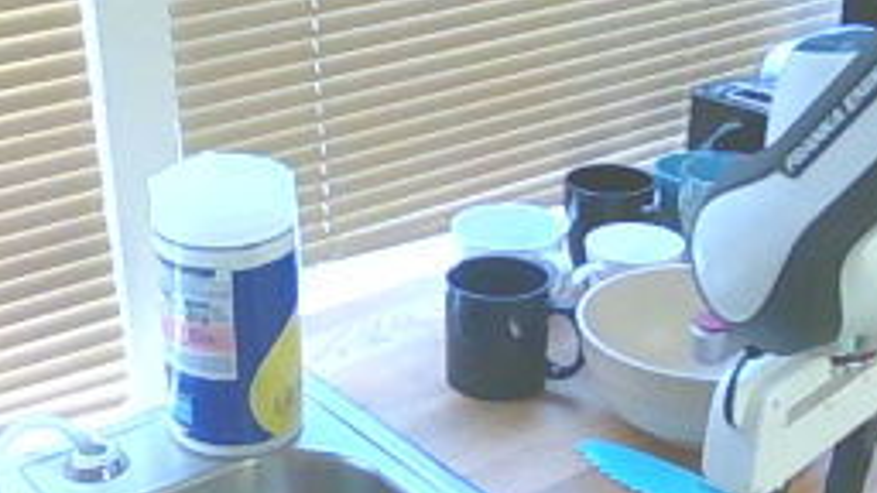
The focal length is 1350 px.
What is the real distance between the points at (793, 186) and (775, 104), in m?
0.148
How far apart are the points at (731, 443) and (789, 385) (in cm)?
4.6
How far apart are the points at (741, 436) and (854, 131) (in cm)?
24.3
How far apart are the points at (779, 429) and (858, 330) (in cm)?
13.5
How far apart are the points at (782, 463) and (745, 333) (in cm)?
16.4
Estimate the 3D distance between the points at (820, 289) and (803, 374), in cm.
16.5
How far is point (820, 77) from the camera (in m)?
0.718
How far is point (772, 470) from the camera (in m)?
0.781
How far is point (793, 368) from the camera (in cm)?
76.9
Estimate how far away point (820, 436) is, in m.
0.808
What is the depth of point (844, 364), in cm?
78.6
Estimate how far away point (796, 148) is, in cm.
61.0
